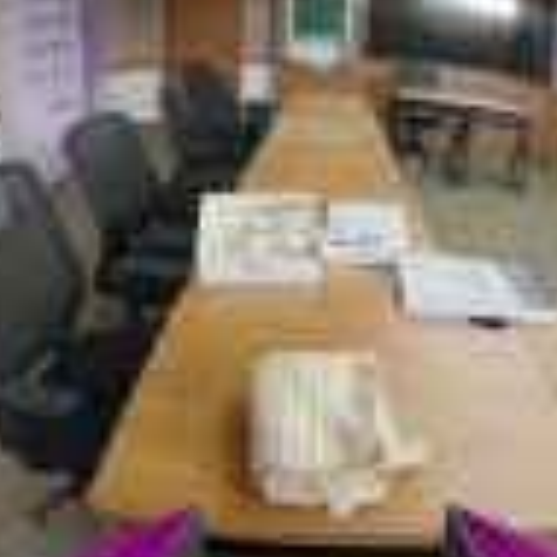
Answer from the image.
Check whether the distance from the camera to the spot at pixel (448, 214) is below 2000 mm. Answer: No
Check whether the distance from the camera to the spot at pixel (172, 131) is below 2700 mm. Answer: Yes
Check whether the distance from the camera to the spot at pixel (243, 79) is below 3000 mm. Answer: No
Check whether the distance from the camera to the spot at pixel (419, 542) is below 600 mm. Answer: Yes
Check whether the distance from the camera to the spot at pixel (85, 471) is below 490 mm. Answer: No
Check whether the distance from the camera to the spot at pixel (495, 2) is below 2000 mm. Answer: No
